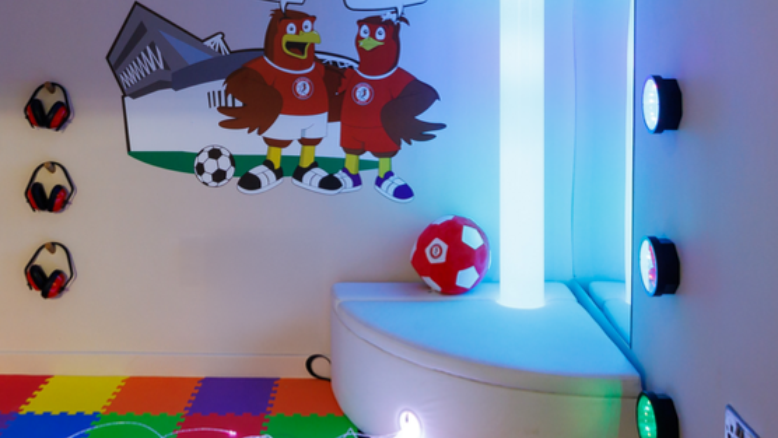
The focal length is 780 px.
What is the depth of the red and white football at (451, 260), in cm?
296.7
